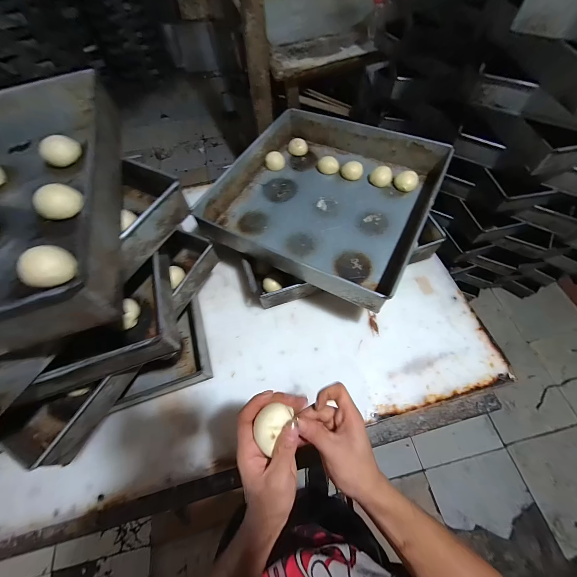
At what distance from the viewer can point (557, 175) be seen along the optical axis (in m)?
0.635

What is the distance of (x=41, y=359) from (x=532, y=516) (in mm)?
1664

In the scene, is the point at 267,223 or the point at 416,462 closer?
the point at 267,223

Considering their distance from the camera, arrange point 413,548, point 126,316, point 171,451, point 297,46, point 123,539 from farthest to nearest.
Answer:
point 297,46, point 123,539, point 171,451, point 126,316, point 413,548

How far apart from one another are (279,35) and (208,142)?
1063 mm

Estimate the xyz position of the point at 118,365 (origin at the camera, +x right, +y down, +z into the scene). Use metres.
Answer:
(-0.231, 0.104, 0.355)

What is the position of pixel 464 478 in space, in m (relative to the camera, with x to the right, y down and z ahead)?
(0.736, 0.796, 1.094)

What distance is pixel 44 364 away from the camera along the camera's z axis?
0.307m

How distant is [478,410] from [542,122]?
2.076 feet

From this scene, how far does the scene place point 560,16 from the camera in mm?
461

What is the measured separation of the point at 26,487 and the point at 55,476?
41 mm

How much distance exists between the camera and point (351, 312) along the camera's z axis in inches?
21.41

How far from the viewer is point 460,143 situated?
28.96 inches

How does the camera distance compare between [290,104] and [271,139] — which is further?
[290,104]

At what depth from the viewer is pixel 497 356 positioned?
1.576 ft

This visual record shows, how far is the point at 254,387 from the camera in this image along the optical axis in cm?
48.4

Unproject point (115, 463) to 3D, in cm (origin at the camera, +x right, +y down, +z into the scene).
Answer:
(-29.2, 29.4, 44.0)

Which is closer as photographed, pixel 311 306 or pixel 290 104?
pixel 311 306

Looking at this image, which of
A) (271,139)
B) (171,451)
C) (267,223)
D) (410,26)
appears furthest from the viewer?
(410,26)

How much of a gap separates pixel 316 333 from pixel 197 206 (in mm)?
348

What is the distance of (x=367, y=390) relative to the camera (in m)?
0.472

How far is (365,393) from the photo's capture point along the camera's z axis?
0.469 metres

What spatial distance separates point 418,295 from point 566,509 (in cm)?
126.8
